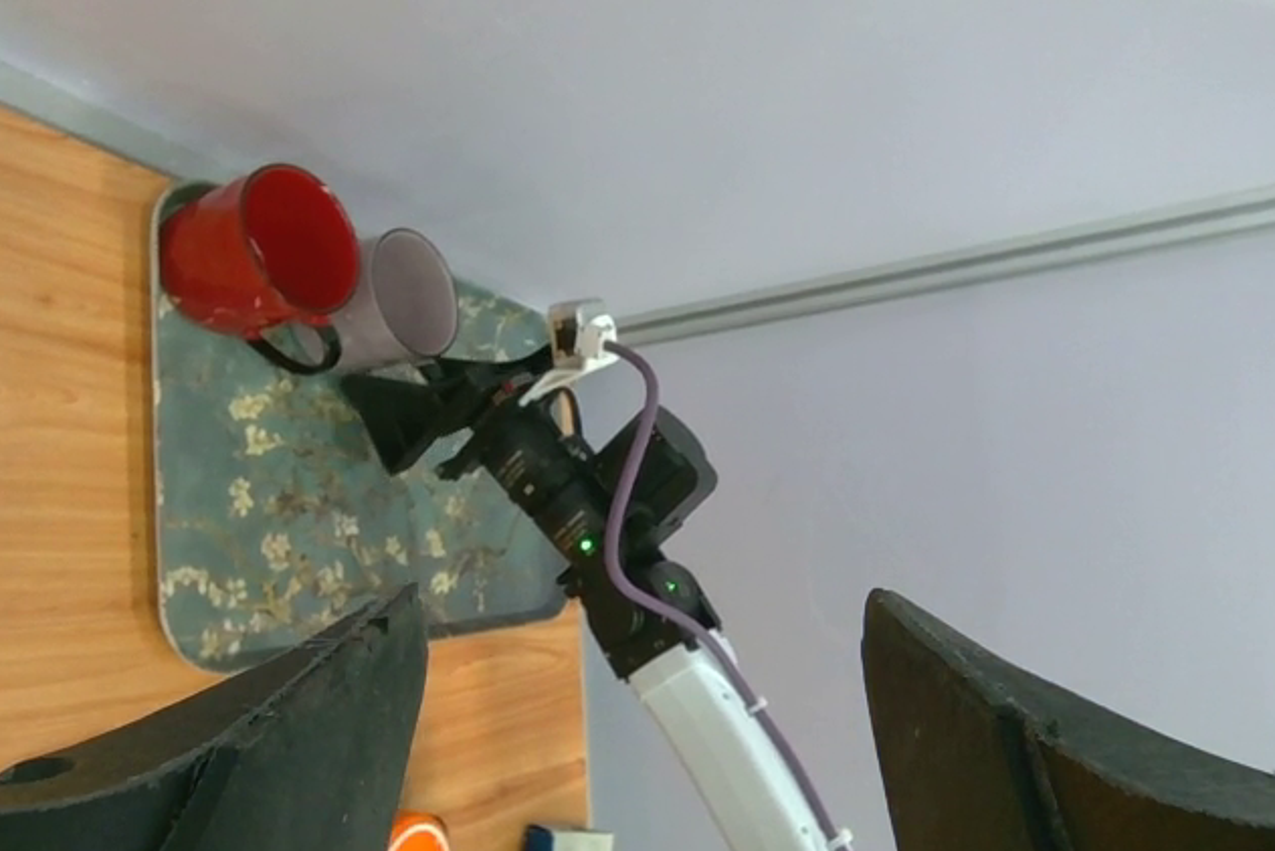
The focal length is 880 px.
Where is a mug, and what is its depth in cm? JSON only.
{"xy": [227, 257], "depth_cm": 48.9}
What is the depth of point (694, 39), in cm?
50.0
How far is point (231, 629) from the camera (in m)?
0.545
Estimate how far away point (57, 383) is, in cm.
46.6
